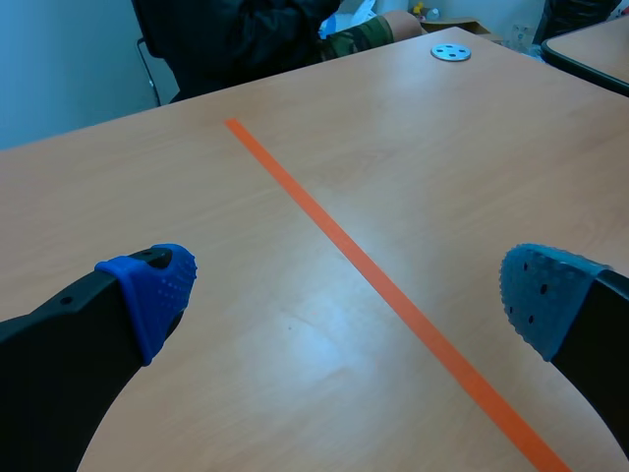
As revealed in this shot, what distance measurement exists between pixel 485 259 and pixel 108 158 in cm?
46.6

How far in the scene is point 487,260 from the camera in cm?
38.7

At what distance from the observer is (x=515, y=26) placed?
5.268ft

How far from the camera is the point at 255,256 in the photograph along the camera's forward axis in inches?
15.40

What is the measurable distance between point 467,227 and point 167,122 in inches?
16.71

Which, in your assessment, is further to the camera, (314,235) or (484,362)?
(314,235)

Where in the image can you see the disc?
[450, 52]

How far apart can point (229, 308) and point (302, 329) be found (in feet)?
0.230

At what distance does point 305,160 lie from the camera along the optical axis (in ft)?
1.599

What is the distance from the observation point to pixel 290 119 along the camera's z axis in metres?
0.545

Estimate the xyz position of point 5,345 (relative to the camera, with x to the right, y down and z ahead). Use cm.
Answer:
(-4.9, 1.6, 6.0)

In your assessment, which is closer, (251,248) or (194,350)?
(194,350)

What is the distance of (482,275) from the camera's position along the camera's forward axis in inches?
14.76

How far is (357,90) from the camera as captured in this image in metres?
0.593

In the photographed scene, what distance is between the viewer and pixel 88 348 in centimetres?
7.7

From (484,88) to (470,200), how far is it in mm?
260

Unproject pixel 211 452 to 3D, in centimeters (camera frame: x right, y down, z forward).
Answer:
(-7.6, 15.0, 27.5)

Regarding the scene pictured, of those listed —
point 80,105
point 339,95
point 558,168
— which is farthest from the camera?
point 80,105
